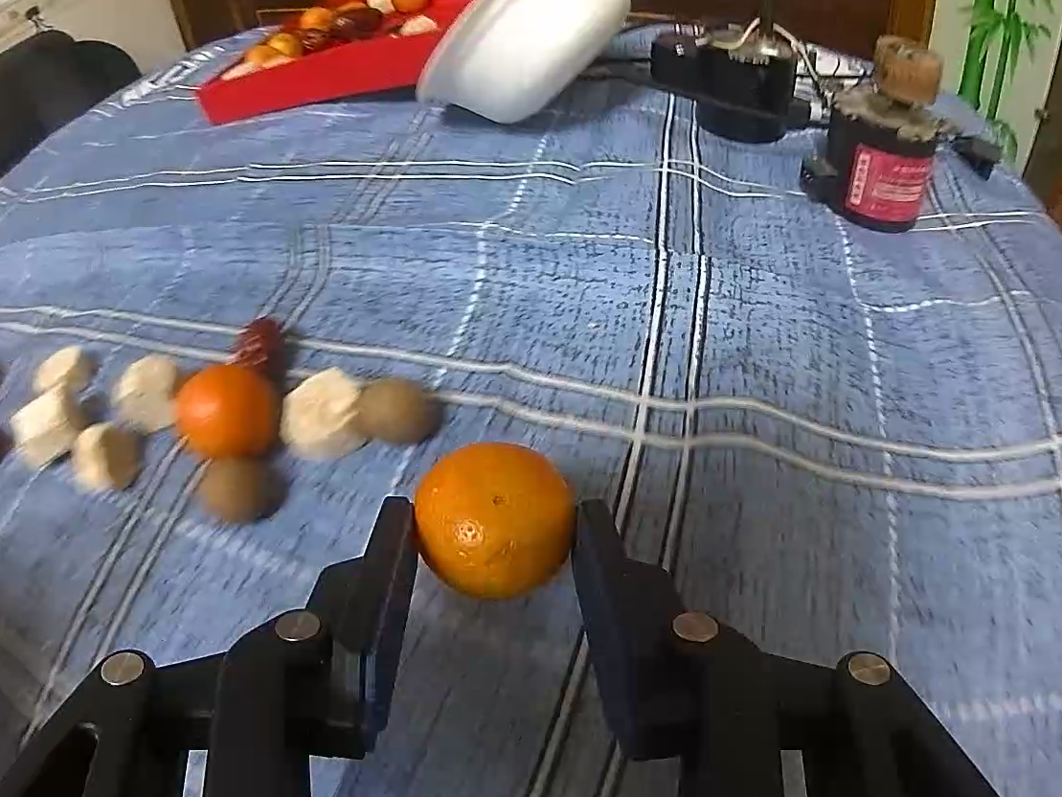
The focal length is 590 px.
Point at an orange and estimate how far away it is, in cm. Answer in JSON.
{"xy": [495, 519], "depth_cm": 10.7}
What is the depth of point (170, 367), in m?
0.192
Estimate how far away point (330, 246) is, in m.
0.245
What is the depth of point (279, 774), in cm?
5.1
